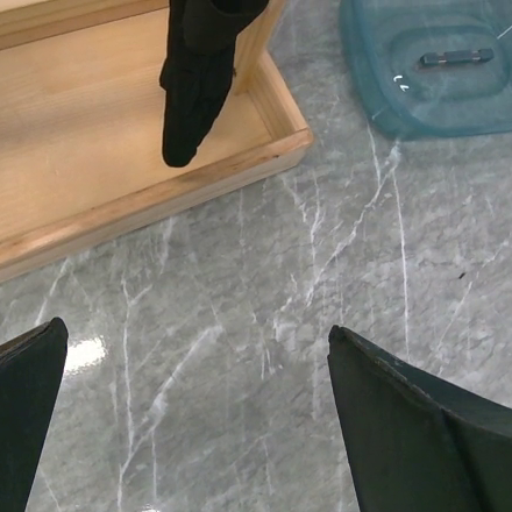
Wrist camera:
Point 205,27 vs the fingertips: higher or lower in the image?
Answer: higher
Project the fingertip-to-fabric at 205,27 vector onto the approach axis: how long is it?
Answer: 0.125 metres
